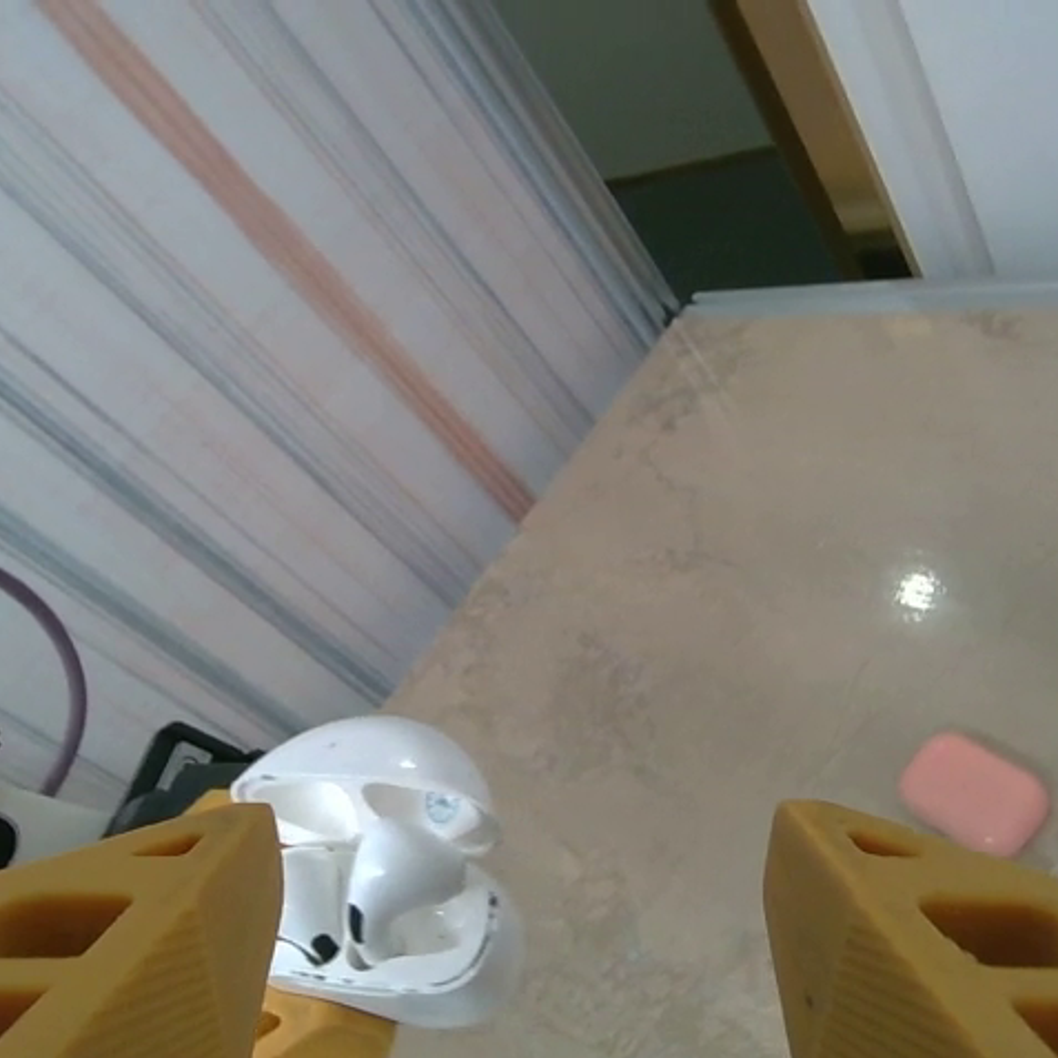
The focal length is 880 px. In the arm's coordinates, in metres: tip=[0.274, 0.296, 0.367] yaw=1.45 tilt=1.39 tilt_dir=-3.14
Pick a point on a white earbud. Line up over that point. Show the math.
White earbud: at (407, 870)
Going straight down, the gripper lands: below the image
Error right in the image ≈ -0.036 m
Error up in the image ≈ 0.018 m
Image right, in the arm's axes = (cos(yaw), sin(yaw)) = (cos(1.45), sin(1.45)) = (0.121, 0.993)
Image up, in the arm's axes = (-sin(yaw), cos(yaw)) = (-0.993, 0.121)
Move = error right * image right + error up * image up = -0.036 * (0.121, 0.993) + 0.018 * (-0.993, 0.121) = (-0.022, -0.034) m
Goal = tip + move = (0.274, 0.296) + (-0.022, -0.034) = (0.252, 0.262) m
Distance to move = sqrt((-0.022)^2 + (-0.034)^2) = 0.040 m
Lined up before moving (within 0.02 m)? 0.040 >= 0.02, so no
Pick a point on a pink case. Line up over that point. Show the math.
Pink case: at (959, 788)
Going straight down, the gripper lands: below the image
Error right in the image ≈ 0.015 m
Error up in the image ≈ 0.184 m
Image right, in the arm's axes = (cos(yaw), sin(yaw)) = (cos(1.45), sin(1.45)) = (0.121, 0.993)
Image up, in the arm's axes = (-sin(yaw), cos(yaw)) = (-0.993, 0.121)
Move = error right * image right + error up * image up = 0.015 * (0.121, 0.993) + 0.184 * (-0.993, 0.121) = (-0.181, 0.037) m
Goal = tip + move = (0.274, 0.296) + (-0.181, 0.037) = (0.093, 0.333) m
Distance to move = sqrt((-0.181)^2 + 0.037^2) = 0.185 m
Lined up before moving (within 0.02 m)? 0.185 >= 0.02, so no
